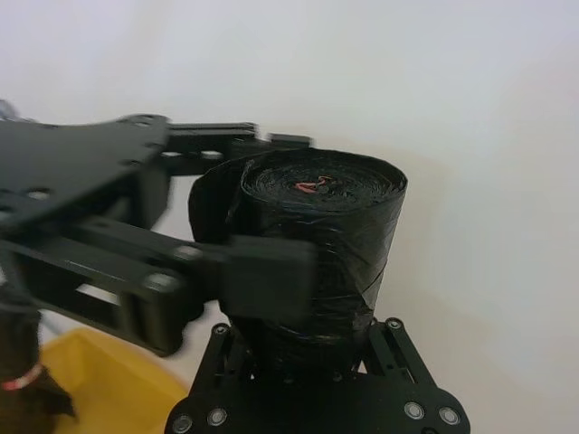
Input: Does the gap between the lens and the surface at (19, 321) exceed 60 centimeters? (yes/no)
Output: No
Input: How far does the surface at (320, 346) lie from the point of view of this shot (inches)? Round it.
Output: It's about 5 inches away.
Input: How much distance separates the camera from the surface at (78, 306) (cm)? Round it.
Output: I'd say 8 centimeters.
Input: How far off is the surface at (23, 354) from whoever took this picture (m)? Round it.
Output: About 0.29 meters.
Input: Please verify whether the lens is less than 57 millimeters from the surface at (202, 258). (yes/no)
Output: No
